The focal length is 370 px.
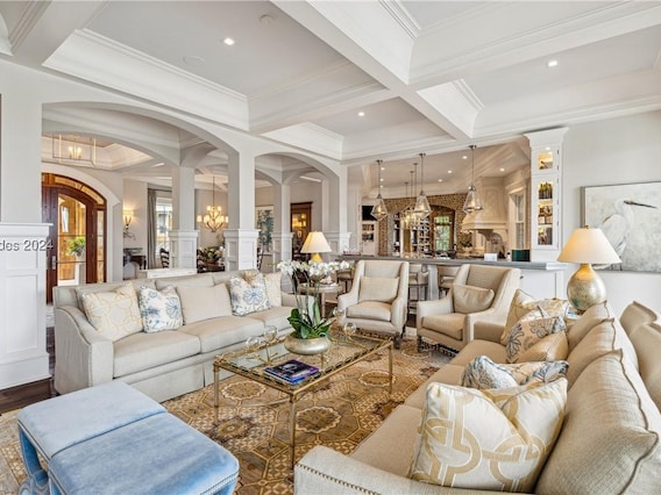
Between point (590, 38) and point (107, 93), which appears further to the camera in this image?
point (107, 93)

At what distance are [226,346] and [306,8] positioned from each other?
274 cm

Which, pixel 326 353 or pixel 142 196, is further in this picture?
pixel 142 196

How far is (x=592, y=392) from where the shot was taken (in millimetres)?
1046

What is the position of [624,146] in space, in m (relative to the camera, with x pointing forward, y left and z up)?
(4.46, -3.58, 1.23)

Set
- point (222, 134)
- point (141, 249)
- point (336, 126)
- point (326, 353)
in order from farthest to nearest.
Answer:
point (141, 249) → point (336, 126) → point (222, 134) → point (326, 353)

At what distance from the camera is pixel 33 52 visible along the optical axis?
10.1 feet

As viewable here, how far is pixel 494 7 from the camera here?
9.71 ft

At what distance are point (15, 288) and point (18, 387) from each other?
854 millimetres

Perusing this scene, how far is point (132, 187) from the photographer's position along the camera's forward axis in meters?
9.41

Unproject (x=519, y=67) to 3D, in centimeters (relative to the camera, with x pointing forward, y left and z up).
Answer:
(400, -206, 195)

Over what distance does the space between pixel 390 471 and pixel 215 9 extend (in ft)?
11.1

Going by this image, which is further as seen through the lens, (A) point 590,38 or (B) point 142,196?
(B) point 142,196

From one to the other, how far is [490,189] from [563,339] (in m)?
8.26

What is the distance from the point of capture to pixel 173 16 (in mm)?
3106

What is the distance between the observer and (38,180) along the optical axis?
3.41 meters

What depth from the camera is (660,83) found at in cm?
404

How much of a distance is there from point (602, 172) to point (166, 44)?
5.18 meters

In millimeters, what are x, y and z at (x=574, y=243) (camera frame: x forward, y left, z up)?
(2914, -1938, 32)

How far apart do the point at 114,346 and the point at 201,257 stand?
309 inches

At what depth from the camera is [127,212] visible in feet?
30.8

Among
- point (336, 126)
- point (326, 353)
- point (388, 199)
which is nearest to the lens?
point (326, 353)

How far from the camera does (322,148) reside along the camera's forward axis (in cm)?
643
